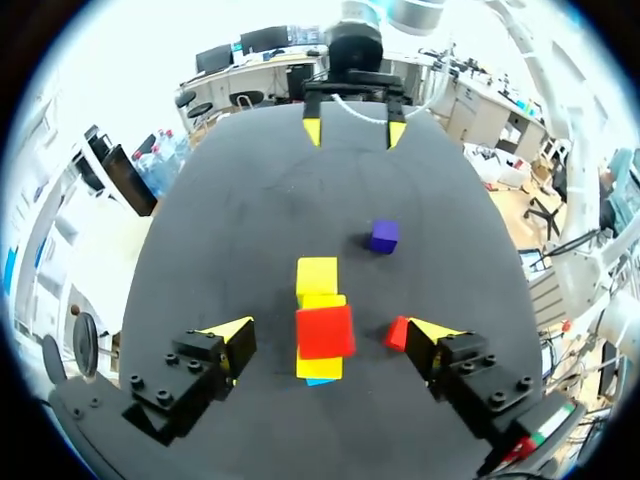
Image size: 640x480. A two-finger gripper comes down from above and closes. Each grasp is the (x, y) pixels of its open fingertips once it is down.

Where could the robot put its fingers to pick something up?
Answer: [[362, 237], [401, 243]]

